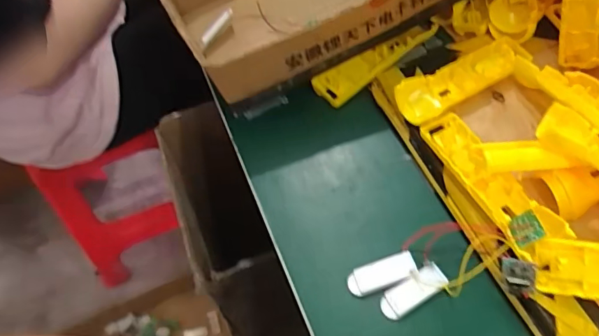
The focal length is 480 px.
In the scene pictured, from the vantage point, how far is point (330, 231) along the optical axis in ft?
1.437

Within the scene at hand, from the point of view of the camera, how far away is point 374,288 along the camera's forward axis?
40.1 cm

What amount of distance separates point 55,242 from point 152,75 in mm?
715

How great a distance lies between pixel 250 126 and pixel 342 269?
18.2cm

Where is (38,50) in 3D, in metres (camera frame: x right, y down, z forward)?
(-0.347, -0.162, 0.694)

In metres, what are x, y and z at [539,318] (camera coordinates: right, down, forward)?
(0.189, 0.119, 0.361)

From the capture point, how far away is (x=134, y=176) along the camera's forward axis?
4.491 feet

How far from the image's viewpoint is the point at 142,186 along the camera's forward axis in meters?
1.364

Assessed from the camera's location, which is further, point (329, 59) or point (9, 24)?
point (9, 24)

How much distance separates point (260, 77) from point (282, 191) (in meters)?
0.112

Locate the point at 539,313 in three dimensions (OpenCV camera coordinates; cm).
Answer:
(18.9, 11.5, 36.2)

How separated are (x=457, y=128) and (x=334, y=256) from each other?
0.171 metres

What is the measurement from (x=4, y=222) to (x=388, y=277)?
1218mm

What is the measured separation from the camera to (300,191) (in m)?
0.465

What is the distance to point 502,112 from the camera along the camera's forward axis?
1.565ft

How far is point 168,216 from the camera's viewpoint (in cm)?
110.7

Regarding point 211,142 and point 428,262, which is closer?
point 428,262

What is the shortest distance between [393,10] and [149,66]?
0.505 metres

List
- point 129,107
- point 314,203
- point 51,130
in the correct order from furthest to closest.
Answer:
point 129,107, point 51,130, point 314,203

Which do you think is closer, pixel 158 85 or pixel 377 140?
pixel 377 140

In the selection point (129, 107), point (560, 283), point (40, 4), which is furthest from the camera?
point (129, 107)

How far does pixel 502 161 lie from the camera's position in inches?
15.02

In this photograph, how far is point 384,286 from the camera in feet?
1.313
